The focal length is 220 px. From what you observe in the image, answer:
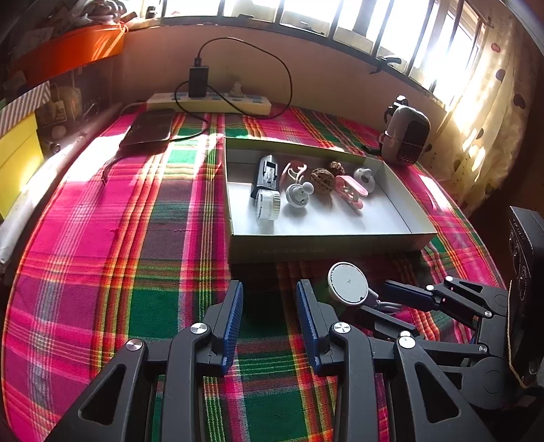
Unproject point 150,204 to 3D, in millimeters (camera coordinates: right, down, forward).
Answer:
(-120, -18, 194)

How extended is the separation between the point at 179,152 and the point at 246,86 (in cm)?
33.2

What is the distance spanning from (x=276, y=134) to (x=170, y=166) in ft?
0.643

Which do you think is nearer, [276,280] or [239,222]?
[276,280]

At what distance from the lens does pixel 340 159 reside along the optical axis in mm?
289

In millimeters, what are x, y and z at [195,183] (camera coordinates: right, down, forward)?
(-84, -41, 227)

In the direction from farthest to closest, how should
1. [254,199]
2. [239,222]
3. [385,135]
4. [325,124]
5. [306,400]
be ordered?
[325,124]
[385,135]
[254,199]
[239,222]
[306,400]

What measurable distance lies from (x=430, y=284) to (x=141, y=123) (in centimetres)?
47.6

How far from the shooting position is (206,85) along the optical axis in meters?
0.366

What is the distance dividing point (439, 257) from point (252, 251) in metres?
0.261

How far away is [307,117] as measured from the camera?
0.486m

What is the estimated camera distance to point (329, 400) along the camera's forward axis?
108mm

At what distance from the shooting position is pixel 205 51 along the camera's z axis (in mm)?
387

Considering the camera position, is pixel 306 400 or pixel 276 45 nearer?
pixel 306 400

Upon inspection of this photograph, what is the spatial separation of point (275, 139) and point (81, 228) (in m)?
0.300

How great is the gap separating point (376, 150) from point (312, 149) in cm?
24.2

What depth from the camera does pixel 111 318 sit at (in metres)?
0.113

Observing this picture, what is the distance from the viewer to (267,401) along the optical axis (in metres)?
0.103

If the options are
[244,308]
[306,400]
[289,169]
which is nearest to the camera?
[306,400]

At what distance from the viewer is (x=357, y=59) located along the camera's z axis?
438mm

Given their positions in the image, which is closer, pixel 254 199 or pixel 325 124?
pixel 254 199

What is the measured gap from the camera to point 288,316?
0.149m

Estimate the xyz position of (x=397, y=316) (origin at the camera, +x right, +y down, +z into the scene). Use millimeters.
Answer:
(117, 87, 165)
